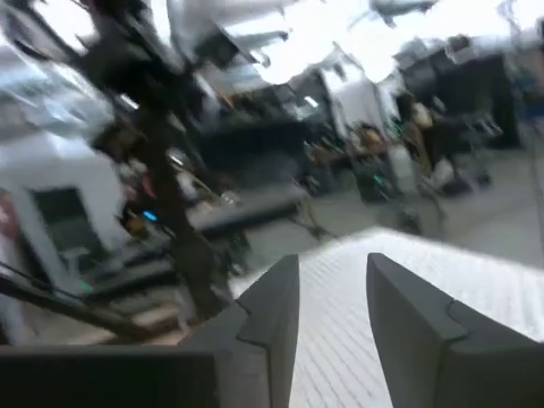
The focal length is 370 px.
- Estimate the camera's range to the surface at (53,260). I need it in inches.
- 151.0 in
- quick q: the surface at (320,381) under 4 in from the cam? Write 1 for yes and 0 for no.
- 0
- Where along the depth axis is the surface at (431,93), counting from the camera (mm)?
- 4127 mm
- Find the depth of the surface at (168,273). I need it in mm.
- 1076 mm
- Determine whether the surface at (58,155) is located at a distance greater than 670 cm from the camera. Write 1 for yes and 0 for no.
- 0
